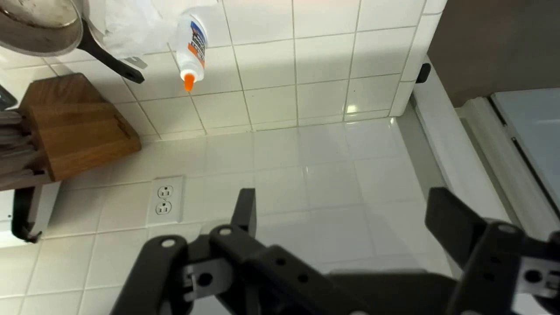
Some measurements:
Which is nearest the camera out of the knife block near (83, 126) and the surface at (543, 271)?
the surface at (543, 271)
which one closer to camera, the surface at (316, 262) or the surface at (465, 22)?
the surface at (316, 262)
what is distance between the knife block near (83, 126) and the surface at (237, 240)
0.592 m
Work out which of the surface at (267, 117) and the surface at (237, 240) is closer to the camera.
the surface at (237, 240)
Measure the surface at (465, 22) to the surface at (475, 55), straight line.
0.285 m
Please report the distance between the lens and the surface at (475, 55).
1.904 m
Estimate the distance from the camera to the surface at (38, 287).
0.614 m
